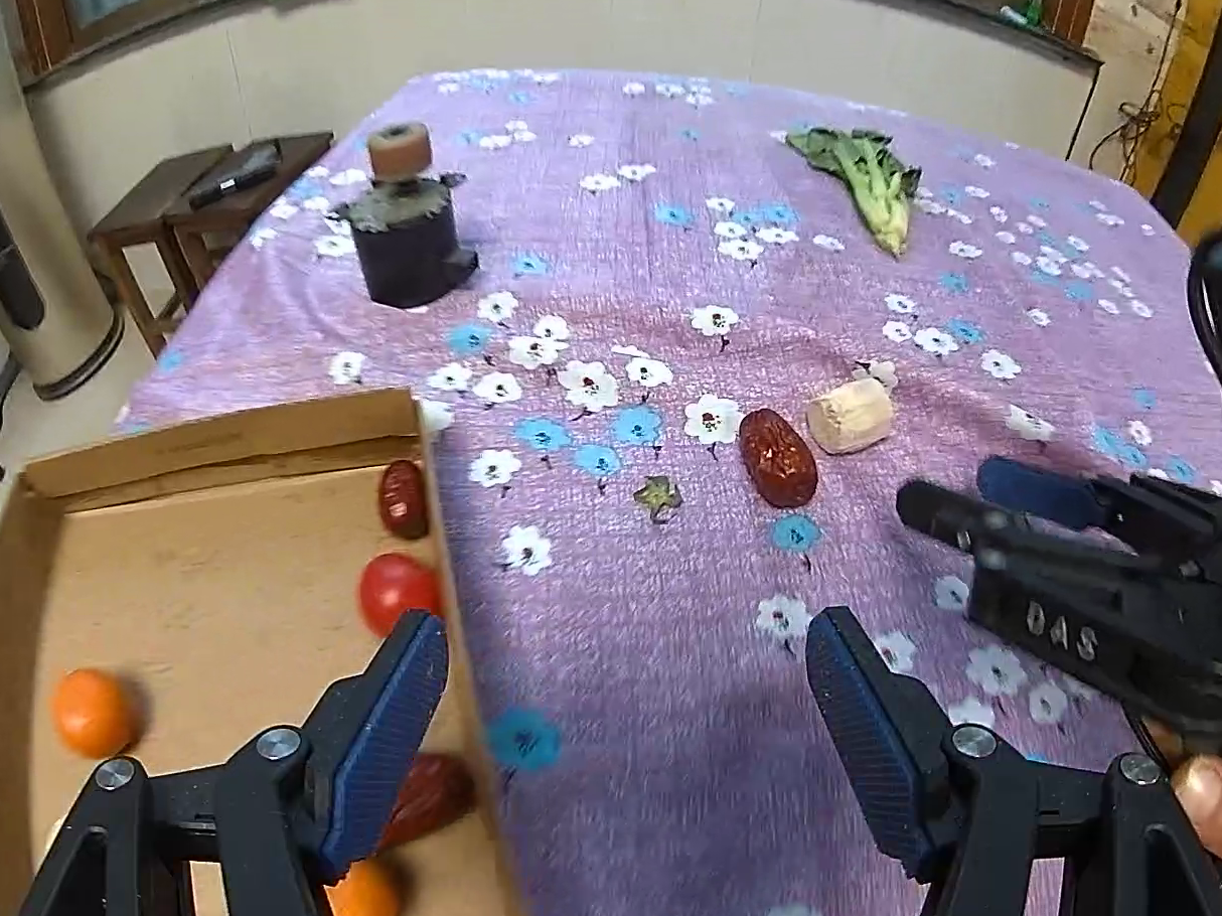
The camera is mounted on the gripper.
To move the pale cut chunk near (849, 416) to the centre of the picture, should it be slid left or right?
left
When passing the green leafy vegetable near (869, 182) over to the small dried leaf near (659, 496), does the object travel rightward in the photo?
no
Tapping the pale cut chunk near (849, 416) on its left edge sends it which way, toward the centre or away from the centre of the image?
away from the centre
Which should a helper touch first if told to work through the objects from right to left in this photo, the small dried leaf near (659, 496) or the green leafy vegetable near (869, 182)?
the green leafy vegetable
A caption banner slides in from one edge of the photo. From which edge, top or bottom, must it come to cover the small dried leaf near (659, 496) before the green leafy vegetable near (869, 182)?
bottom
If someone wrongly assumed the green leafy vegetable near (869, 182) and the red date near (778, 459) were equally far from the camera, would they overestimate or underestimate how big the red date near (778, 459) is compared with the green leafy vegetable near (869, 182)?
overestimate
